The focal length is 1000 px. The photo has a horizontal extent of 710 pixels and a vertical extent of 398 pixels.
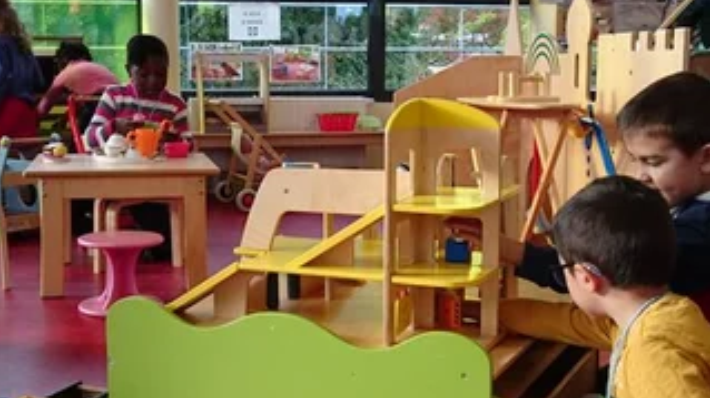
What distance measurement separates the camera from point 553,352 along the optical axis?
2.46 meters

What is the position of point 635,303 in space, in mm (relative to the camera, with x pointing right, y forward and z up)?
(473, 1706, -177)

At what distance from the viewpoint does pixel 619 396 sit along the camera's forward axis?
5.67ft

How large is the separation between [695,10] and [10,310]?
379 cm

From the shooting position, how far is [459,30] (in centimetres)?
751

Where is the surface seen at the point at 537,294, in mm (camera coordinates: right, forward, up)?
(572, 3160, -300)

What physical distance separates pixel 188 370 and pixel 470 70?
2512 millimetres

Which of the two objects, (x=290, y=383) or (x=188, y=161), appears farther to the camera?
(x=188, y=161)

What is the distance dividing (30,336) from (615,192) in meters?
2.49

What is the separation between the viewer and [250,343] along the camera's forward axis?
2221 mm

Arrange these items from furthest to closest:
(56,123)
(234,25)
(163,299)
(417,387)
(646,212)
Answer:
(234,25) → (56,123) → (163,299) → (417,387) → (646,212)

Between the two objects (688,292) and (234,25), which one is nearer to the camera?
(688,292)

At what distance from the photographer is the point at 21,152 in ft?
17.9

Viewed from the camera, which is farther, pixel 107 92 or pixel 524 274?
pixel 107 92

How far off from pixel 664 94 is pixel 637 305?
62cm

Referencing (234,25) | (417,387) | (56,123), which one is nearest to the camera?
(417,387)

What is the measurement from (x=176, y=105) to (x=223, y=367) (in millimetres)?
2626

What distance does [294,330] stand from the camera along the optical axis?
7.12ft

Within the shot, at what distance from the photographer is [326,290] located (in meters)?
2.63

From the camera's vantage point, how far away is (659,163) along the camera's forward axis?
2.17 metres

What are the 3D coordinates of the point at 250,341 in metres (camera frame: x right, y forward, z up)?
(-0.23, 2.22, -0.32)

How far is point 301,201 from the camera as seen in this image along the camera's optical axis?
2.51 m

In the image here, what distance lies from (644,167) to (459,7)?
539 cm
